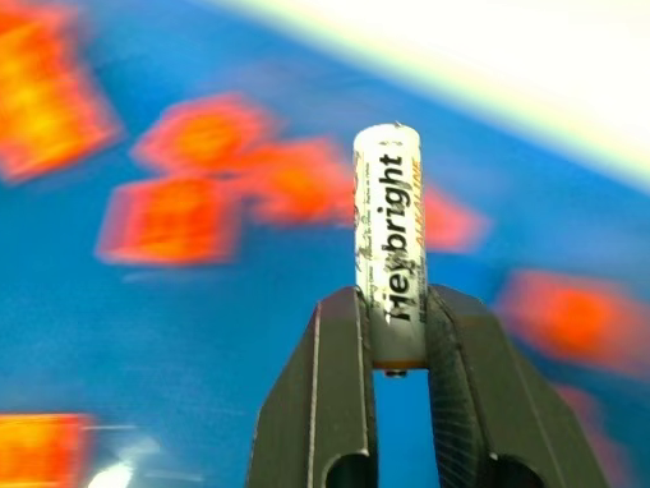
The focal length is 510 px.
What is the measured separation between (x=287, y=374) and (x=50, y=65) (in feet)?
0.675

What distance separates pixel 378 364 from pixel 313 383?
0.079 ft

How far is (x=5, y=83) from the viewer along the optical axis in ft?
0.694

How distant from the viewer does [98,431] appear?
0.155 m

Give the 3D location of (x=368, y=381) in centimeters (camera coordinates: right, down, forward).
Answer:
(0.6, 1.9, 6.8)

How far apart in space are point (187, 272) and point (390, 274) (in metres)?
0.107

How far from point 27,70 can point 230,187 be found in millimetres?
106

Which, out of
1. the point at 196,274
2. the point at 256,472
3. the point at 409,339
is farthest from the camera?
the point at 196,274

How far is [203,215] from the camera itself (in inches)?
7.51

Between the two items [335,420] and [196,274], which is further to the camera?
[196,274]

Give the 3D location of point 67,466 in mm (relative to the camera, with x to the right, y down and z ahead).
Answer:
(-79, 69, 150)

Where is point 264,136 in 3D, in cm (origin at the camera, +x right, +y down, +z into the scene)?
(-2.4, -4.3, 20.4)

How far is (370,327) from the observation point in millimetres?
92

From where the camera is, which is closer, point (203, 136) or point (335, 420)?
point (335, 420)

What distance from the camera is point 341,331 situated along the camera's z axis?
78mm

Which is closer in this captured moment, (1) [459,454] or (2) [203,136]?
(1) [459,454]

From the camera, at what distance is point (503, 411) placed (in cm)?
6.3

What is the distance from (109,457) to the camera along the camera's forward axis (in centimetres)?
15.2

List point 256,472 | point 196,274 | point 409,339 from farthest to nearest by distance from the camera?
point 196,274
point 409,339
point 256,472

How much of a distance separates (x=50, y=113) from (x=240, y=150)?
82 millimetres

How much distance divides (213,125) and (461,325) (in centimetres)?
15.7

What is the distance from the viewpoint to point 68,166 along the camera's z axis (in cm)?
19.8

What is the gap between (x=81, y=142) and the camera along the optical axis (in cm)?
20.2
